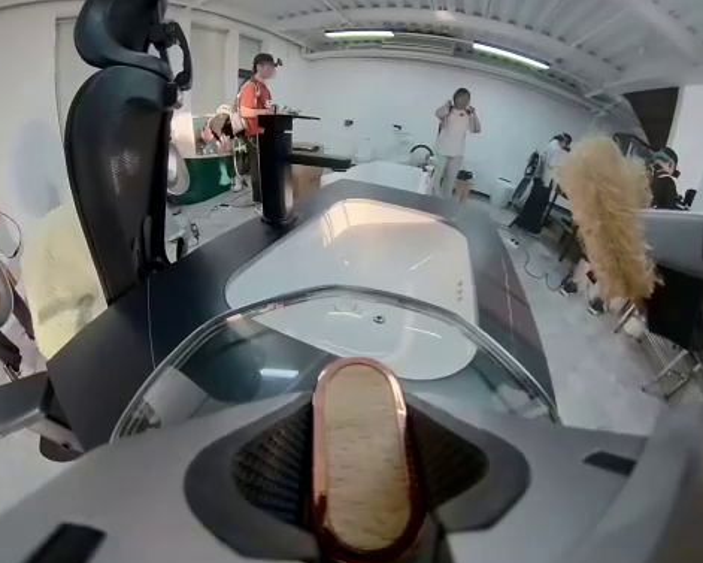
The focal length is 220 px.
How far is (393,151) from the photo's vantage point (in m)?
3.853

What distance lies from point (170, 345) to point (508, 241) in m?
3.087

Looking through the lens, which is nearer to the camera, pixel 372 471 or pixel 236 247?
pixel 372 471

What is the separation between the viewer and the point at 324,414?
0.090m

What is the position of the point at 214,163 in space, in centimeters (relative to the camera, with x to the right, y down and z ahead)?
(-174.9, -149.0, 241.0)

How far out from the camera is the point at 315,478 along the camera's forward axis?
2.72 inches

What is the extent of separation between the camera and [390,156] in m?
3.913

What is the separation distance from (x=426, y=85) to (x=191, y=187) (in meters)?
3.956

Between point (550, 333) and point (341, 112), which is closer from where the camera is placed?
point (550, 333)

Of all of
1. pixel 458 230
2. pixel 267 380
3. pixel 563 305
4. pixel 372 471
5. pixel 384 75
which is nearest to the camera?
pixel 372 471

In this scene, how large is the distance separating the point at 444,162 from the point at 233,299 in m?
2.969

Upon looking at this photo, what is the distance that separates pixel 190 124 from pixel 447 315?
3.894m

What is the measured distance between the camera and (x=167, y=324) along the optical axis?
188 millimetres

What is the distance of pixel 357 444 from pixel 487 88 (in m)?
4.731

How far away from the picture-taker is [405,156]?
382.0 cm

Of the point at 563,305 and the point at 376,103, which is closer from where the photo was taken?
the point at 563,305

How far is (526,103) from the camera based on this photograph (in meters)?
2.529

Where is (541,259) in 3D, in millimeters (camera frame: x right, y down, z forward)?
(2197, -257, 2126)

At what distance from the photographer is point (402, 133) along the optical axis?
3.611 meters

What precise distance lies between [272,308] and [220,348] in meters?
0.054

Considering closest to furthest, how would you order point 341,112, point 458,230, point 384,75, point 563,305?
point 458,230 < point 563,305 < point 384,75 < point 341,112

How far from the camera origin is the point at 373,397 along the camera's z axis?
0.312ft

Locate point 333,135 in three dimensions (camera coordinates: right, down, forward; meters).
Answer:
(-0.375, -2.945, 4.036)
